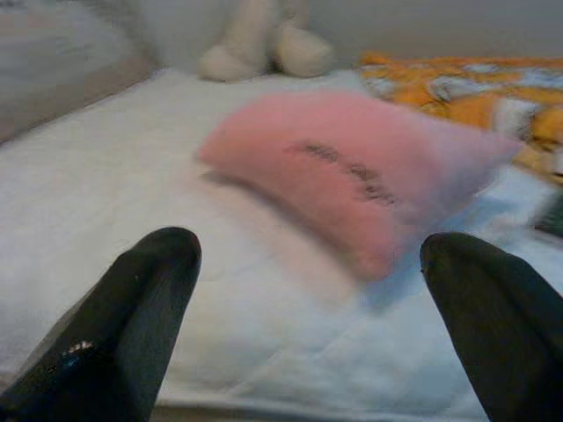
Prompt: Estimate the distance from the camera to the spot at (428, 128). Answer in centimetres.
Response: About 38.6 cm.

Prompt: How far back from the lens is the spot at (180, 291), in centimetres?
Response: About 8.9 cm.

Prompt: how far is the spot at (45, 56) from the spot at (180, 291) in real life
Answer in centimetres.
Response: About 105.9 cm.

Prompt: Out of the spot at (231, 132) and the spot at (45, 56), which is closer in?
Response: The spot at (231, 132).

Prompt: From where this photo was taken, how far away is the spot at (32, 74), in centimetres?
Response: About 85.2 cm.

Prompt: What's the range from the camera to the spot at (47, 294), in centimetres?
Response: About 40.1 cm.

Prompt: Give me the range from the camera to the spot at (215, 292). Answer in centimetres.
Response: About 38.7 cm.

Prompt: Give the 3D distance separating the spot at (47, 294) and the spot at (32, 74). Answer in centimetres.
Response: About 70.4 cm.

